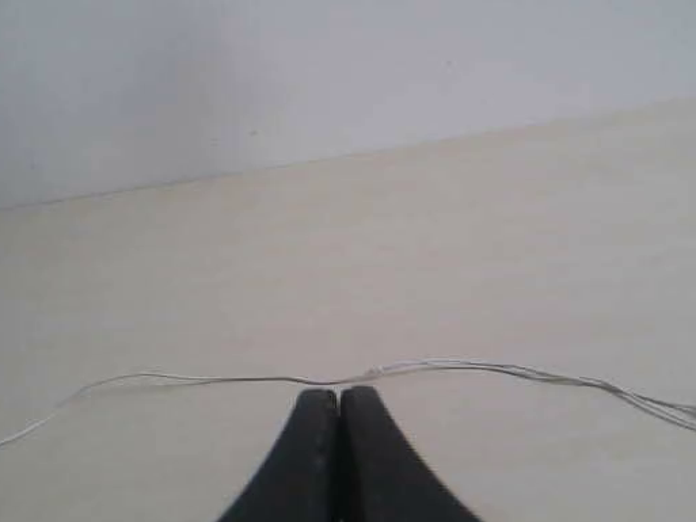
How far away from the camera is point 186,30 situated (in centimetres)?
64.1

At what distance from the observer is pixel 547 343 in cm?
41.6

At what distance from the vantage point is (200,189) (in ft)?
2.309

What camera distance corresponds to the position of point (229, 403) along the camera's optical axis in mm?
414

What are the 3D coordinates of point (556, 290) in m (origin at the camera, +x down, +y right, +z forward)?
(0.020, 0.141, 0.459)

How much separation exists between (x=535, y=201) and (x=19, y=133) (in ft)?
1.729

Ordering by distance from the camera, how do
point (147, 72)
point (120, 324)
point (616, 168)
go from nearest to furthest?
point (120, 324), point (616, 168), point (147, 72)

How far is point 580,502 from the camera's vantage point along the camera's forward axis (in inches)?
12.60

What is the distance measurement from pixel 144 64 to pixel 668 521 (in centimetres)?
58.3

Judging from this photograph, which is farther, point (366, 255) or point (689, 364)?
point (366, 255)

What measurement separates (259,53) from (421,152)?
191mm

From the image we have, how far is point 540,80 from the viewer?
2.222ft

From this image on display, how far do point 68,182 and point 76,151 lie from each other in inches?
1.64

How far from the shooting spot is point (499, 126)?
2.316 feet

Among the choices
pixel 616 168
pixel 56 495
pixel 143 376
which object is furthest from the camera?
pixel 616 168

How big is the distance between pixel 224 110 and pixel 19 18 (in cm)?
20.8

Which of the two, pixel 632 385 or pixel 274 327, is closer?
pixel 632 385

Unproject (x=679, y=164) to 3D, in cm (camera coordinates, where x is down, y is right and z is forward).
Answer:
(-8.2, 28.1, 58.2)

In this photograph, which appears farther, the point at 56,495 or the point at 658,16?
the point at 658,16

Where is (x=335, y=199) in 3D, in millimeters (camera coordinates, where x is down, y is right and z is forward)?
(-58, -12, 630)

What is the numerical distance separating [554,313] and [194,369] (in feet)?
0.785

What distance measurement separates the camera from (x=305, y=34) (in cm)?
64.5

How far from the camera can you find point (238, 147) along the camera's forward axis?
71.4 centimetres
